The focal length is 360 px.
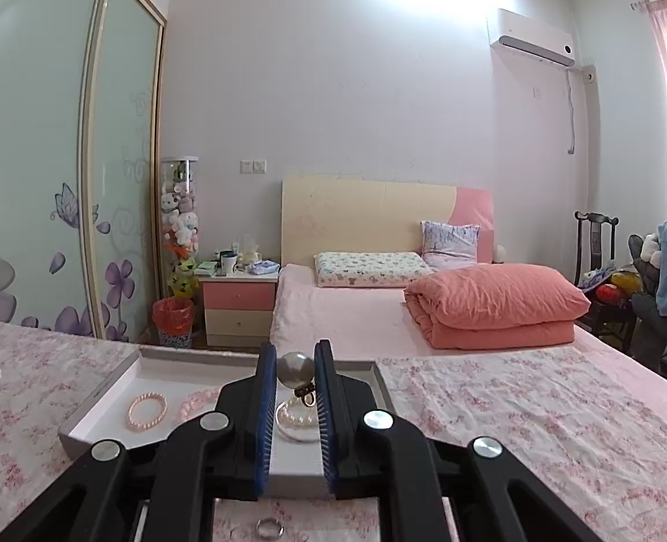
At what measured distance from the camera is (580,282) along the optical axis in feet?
7.13

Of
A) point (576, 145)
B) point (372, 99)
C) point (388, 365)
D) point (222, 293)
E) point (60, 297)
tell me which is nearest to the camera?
point (388, 365)

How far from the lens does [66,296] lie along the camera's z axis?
49.61 inches

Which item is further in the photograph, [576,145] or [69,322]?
[576,145]

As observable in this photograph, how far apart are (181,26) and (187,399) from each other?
263.7cm

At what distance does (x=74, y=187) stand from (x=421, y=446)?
5.734ft

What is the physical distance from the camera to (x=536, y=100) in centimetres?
231.8

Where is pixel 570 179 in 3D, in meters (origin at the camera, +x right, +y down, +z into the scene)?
(2.051, -0.753, 2.490)

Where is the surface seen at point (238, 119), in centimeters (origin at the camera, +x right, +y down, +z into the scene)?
(-61.8, -100.8, 216.4)

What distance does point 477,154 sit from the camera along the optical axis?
2367 mm

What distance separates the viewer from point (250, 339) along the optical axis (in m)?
2.10

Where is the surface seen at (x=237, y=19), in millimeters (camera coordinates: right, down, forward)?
(-632, -1772, 1991)

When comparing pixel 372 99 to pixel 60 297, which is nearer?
pixel 60 297

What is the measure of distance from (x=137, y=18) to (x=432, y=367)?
238.4 cm

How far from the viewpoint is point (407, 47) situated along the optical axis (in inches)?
84.67

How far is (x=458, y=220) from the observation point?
234.2 cm

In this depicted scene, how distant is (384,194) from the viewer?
230.5 cm

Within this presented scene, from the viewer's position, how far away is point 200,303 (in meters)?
2.15

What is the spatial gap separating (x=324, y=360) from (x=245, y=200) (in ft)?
7.58

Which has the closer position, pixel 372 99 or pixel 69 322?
pixel 69 322

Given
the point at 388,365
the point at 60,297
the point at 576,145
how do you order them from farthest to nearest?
the point at 576,145, the point at 60,297, the point at 388,365

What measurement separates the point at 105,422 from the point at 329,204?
2071 mm

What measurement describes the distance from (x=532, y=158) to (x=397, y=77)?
124.2cm
